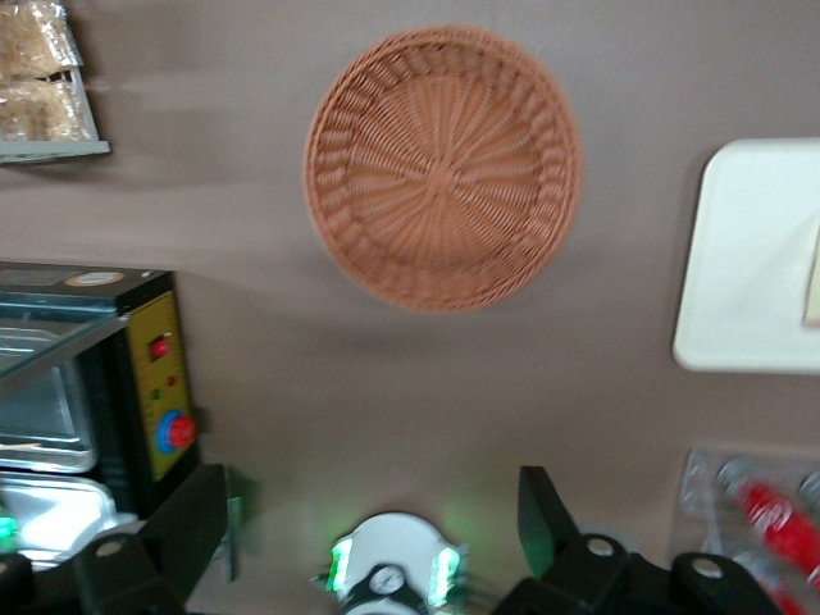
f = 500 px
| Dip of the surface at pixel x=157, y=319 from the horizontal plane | 90° |
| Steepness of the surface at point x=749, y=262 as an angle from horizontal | 1° |
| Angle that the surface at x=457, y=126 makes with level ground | 1° |
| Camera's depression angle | 70° |
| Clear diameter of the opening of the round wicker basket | 27.4 centimetres |
